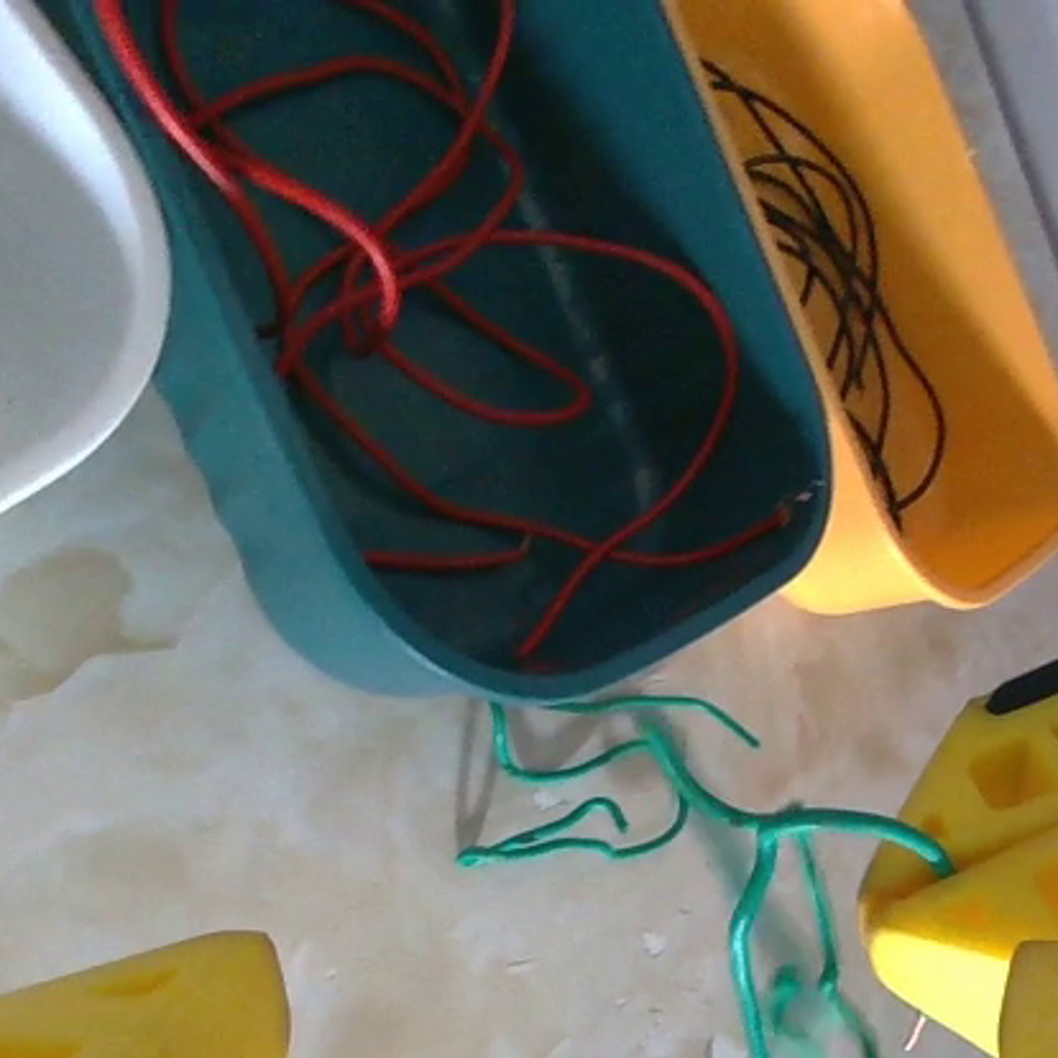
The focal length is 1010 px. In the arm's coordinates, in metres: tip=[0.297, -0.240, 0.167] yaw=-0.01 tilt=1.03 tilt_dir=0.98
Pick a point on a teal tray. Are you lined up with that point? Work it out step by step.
Teal tray: at (604, 113)
Spot straight below the gripper: (135, 980)
Error right in the picture ≈ 0.076 m
Error up in the picture ≈ 0.241 m
Picture right, in the arm's axes = (cos(yaw), sin(yaw)) = (cos(-0.01), sin(-0.01)) = (1.000, -0.010)
Picture up, in the arm's axes = (-sin(yaw), cos(yaw)) = (0.010, 1.000)
Move = error right × picture right + error up × picture up = 0.076 × (1.000, -0.010) + 0.241 × (0.010, 1.000) = (0.078, 0.240) m
Goal = tip + move = (0.297, -0.240) + (0.078, 0.240) = (0.375, 0.000) m
Distance to move = √(0.078² + 0.240²) = 0.252 m
Lined up (within 0.02 m)? 0.252 ≥ 0.02, so no
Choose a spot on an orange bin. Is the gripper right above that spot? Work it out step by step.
Orange bin: at (847, 65)
Spot straight below the gripper: (135, 980)
Error right in the picture ≈ 0.195 m
Error up in the picture ≈ 0.346 m
Picture right, in the arm's axes = (cos(yaw), sin(yaw)) = (cos(-0.01), sin(-0.01)) = (1.000, -0.010)
Picture up, in the arm's axes = (-sin(yaw), cos(yaw)) = (0.010, 1.000)
Move = error right × picture right + error up × picture up = 0.195 × (1.000, -0.010) + 0.346 × (0.010, 1.000) = (0.198, 0.344) m
Goal = tip + move = (0.297, -0.240) + (0.198, 0.344) = (0.495, 0.104) m
Distance to move = √(0.198² + 0.344²) = 0.397 m
Lined up (within 0.02 m)? 0.397 ≥ 0.02, so no
